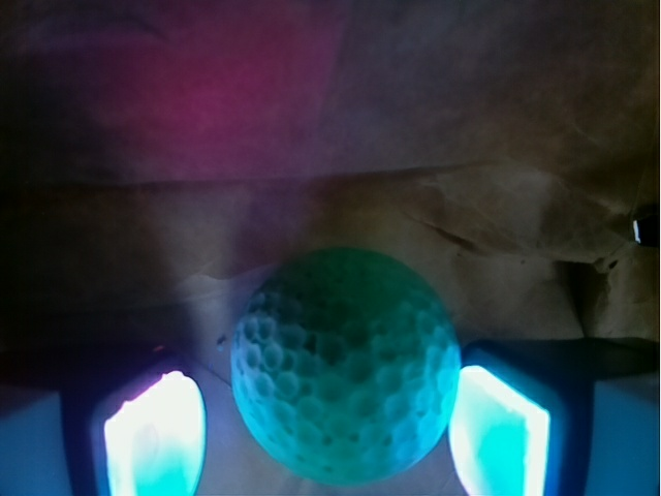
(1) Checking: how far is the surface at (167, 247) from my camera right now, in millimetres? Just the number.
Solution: 72
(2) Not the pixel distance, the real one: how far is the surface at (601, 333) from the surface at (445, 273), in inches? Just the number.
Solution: 2
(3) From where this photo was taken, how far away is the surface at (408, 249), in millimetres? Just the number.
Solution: 81
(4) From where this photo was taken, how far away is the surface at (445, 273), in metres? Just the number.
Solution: 0.08
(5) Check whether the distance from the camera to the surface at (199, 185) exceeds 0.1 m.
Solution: No.
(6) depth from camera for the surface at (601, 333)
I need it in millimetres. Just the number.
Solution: 82
